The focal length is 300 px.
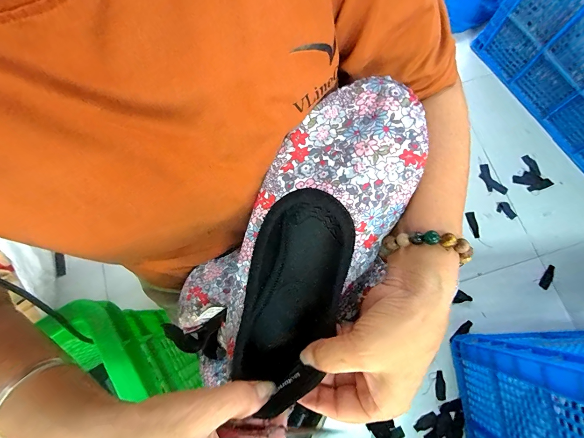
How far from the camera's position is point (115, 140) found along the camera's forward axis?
176 millimetres

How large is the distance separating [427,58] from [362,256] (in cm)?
16.1

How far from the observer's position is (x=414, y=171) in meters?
0.208

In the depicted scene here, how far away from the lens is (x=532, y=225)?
89.4cm

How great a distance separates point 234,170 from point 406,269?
0.137m

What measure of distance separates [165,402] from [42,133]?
0.558 ft

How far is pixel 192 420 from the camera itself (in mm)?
179

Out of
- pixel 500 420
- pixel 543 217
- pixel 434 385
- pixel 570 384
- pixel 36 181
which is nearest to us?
pixel 36 181

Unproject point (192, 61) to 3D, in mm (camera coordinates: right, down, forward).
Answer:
(-54, -85, 162)

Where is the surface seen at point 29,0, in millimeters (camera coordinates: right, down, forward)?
(-102, -85, 116)

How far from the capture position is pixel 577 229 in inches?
33.98

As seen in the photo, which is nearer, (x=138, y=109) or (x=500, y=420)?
(x=138, y=109)

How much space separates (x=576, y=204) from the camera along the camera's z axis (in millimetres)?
879

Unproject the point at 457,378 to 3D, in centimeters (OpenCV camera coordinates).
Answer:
(43.6, 42.2, 79.3)

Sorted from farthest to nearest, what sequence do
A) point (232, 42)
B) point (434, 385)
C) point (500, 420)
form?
point (434, 385) → point (500, 420) → point (232, 42)

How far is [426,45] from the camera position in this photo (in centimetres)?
22.4

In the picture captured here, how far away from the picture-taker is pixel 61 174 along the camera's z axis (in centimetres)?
18.3

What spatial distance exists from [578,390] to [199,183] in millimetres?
625

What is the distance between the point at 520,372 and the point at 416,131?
615 mm

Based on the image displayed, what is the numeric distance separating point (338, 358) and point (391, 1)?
221 mm

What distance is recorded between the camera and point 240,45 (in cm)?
16.4

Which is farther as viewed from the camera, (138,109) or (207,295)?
(207,295)

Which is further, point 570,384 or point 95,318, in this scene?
point 570,384
